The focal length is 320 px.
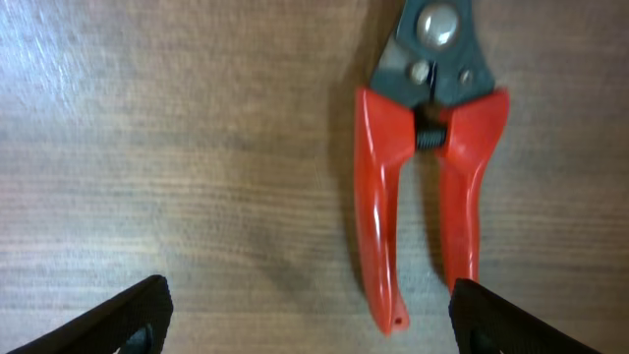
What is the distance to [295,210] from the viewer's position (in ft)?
0.414

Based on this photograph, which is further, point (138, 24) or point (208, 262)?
point (208, 262)

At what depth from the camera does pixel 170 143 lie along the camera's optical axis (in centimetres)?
11.5

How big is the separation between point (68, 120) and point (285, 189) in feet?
0.261

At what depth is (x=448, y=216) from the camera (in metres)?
0.122

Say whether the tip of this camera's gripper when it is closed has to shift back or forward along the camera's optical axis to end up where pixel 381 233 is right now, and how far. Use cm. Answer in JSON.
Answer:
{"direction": "forward", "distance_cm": 1.9}

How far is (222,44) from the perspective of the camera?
0.106 m

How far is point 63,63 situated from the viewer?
0.341 feet

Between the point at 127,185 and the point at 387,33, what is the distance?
108 millimetres

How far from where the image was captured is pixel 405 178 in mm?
126

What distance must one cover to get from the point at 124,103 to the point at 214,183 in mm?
41

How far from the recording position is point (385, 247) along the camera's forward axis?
11.6 centimetres

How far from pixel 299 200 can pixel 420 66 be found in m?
0.064

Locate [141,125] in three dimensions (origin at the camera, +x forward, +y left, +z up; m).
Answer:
(0.112, 0.060, 0.018)

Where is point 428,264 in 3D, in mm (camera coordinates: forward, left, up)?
(138, -51, -38)

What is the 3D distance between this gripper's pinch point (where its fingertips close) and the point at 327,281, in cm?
4.5

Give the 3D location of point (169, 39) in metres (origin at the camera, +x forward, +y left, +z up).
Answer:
(0.104, 0.047, 0.045)

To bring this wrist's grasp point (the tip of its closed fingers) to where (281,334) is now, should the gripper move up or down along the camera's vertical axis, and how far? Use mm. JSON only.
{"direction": "down", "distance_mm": 37}

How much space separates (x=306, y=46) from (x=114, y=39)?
0.063 m

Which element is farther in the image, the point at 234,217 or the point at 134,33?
the point at 234,217

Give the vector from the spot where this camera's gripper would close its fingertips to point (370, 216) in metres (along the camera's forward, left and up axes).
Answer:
(0.018, -0.021, 0.020)

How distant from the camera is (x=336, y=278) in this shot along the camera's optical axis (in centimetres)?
13.7

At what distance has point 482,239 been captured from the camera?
13.7 cm

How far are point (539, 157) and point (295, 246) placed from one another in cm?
10.5
